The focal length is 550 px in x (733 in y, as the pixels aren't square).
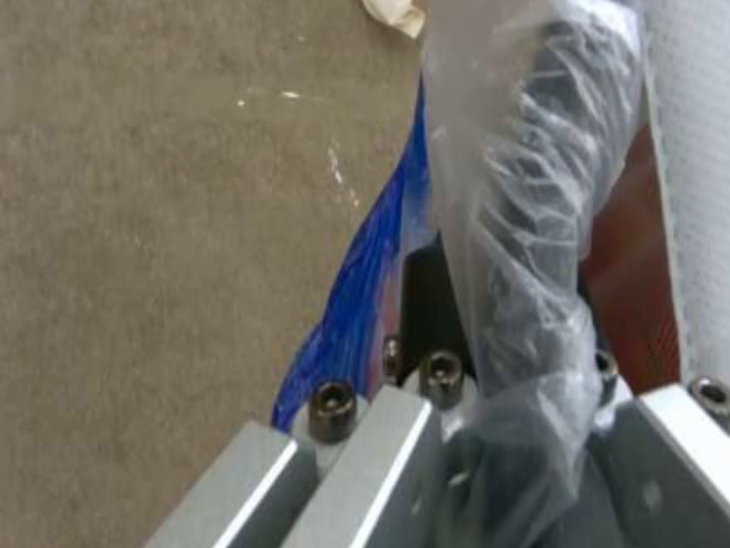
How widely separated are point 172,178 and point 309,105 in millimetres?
144

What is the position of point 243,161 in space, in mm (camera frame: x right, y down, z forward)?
(-107, -77, 506)

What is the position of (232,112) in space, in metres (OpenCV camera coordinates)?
(-0.120, -0.113, 0.518)

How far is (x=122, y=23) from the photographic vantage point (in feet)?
1.678

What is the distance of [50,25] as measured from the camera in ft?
1.598

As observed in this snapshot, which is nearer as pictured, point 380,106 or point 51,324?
point 51,324

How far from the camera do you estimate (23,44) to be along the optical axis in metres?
0.474

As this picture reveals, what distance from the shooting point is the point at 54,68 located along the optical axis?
18.69 inches

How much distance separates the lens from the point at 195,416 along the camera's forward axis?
42.5cm

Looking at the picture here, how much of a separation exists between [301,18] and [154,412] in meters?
0.337

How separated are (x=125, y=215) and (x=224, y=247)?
76mm

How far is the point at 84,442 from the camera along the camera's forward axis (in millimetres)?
396

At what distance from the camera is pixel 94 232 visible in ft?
1.448

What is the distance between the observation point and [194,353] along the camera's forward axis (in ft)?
1.438

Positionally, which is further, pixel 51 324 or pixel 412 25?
pixel 412 25

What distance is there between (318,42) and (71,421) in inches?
13.81

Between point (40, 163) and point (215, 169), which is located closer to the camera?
point (40, 163)
